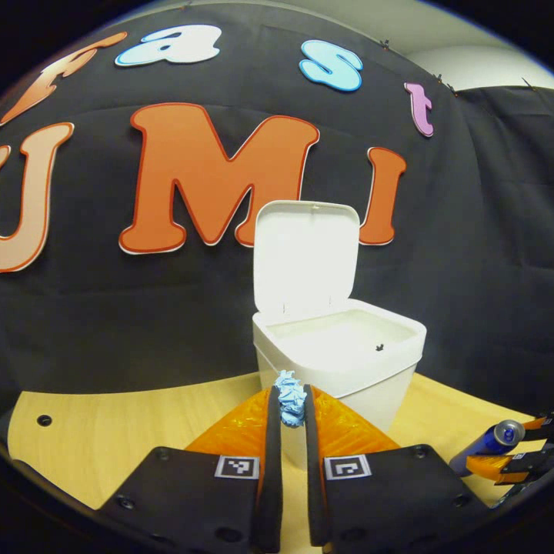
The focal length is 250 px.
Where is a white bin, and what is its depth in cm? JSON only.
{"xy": [329, 337], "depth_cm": 43.3}
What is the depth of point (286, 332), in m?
0.383
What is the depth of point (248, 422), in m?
0.095
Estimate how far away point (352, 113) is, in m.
0.485
